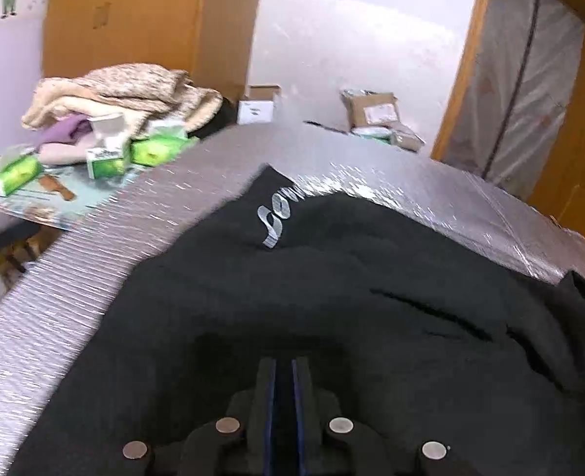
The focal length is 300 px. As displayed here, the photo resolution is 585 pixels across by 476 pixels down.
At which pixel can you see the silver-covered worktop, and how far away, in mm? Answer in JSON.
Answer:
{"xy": [58, 286], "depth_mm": 164}

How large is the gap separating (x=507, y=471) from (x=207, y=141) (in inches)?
19.22

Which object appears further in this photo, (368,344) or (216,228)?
(216,228)

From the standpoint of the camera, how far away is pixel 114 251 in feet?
0.658

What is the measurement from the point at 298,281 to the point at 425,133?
1.390m

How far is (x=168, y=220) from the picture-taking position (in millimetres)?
241

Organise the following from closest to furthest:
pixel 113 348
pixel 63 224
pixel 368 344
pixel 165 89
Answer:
pixel 113 348
pixel 368 344
pixel 63 224
pixel 165 89

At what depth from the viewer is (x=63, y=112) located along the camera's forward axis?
0.587 meters

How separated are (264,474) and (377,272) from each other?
0.135 metres

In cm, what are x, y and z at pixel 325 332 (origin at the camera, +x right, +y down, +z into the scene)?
(1.5, 4.3, 13.3)

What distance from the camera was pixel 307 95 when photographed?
131.7 cm

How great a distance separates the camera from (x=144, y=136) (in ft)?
1.968

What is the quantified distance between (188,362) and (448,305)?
14.1cm

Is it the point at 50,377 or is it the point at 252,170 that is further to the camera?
the point at 252,170

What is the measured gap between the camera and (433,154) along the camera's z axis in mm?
1312

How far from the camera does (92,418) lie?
3.16 inches

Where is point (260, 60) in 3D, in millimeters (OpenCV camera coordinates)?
(-143, -862, 1263)

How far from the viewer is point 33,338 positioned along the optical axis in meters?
0.126
